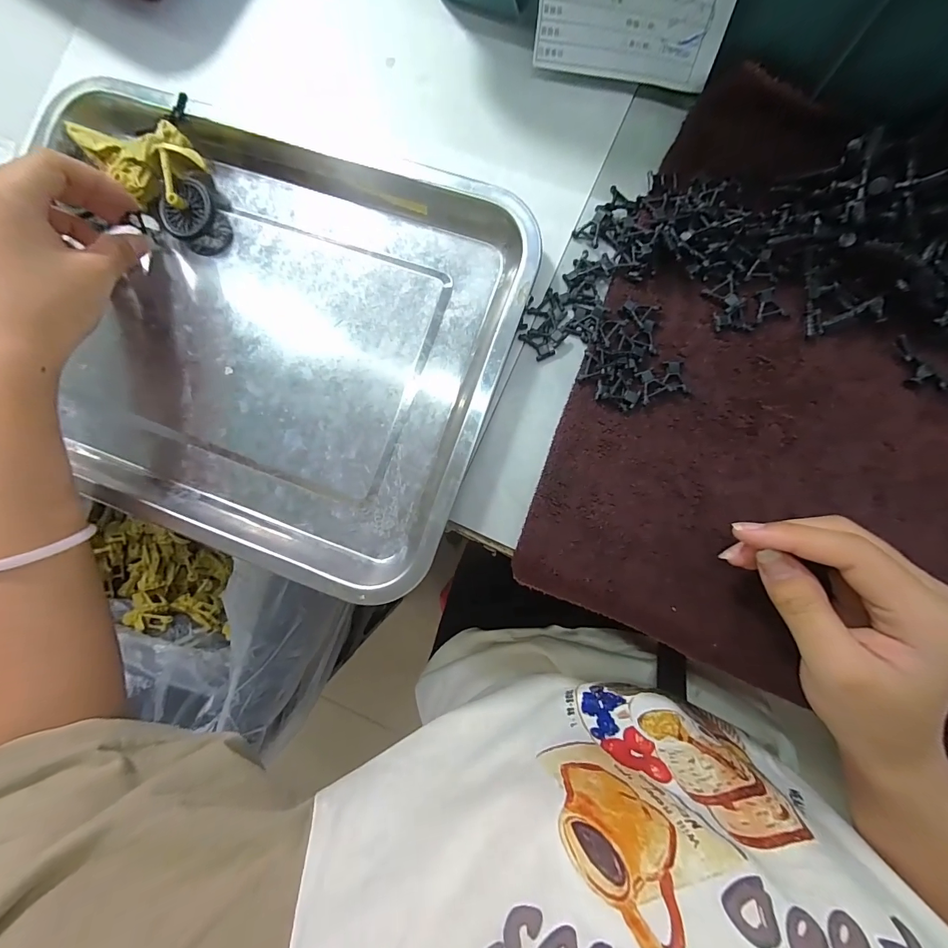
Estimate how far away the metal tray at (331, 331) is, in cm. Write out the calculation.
Edges: (365, 164), (222, 551)
Physical size ~ 26.5 cm
Size in the image = sqrt((365 - 222)**2 + (551 - 164)**2) = 413 px
Focal length ~ 410 px
Depth = focal length * physical size / size in the image = 410 * 26.5 / 413 = 26.3 cm
